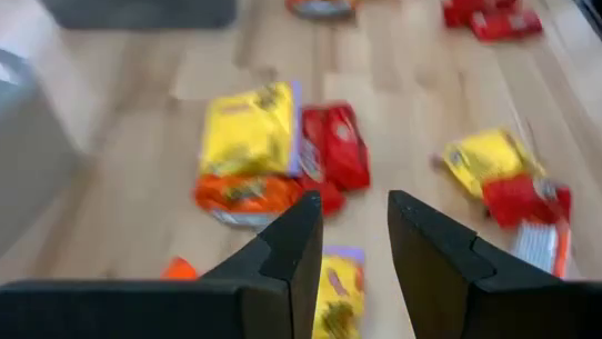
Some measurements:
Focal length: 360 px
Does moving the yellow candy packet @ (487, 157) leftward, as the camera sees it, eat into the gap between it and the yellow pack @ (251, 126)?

yes

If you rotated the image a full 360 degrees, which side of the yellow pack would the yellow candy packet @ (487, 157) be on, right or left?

right

